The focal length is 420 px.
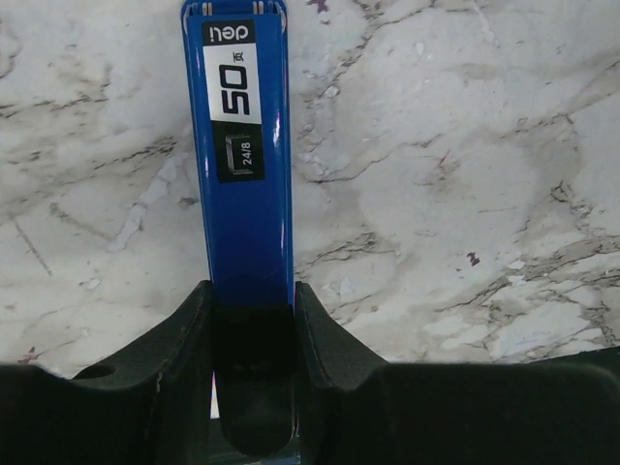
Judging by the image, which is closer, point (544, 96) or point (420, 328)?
point (544, 96)

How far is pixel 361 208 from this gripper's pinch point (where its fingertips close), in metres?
0.06

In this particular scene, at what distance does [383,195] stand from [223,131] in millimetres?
89

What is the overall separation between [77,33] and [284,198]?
0.269ft

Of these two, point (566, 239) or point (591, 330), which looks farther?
point (591, 330)

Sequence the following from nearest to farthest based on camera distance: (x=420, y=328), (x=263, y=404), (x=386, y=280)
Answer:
(x=263, y=404), (x=386, y=280), (x=420, y=328)

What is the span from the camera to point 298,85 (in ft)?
0.48

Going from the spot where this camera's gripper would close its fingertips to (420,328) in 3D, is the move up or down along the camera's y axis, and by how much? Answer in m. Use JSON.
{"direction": "down", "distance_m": 0.032}

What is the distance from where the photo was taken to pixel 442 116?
0.538ft

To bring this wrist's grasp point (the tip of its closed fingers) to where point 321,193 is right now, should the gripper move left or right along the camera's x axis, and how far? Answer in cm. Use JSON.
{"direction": "right", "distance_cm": 2.3}

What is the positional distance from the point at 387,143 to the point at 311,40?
49 millimetres

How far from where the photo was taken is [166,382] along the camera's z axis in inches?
2.49

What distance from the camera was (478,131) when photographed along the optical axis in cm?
17.0

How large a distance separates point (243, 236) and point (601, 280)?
21.3 cm

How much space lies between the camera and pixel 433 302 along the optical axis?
22.2 cm

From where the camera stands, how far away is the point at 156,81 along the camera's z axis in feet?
0.44

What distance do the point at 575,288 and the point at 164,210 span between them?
219 millimetres

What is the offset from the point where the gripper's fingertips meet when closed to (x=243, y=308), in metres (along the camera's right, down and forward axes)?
(-0.001, 0.002, -0.023)

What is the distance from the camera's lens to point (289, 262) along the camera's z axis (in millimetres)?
124

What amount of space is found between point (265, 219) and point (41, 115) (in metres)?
0.09

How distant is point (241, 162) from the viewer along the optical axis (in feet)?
0.36

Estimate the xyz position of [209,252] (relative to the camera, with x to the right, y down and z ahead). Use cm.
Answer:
(-2.9, 0.6, 11.9)

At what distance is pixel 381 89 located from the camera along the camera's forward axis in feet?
0.50

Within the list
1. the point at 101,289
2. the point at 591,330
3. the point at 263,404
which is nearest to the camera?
the point at 263,404

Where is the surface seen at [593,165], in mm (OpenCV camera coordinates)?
(123, -29, 192)

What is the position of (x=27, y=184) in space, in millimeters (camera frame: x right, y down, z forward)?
(-103, -18, 145)

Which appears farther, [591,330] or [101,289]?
[591,330]
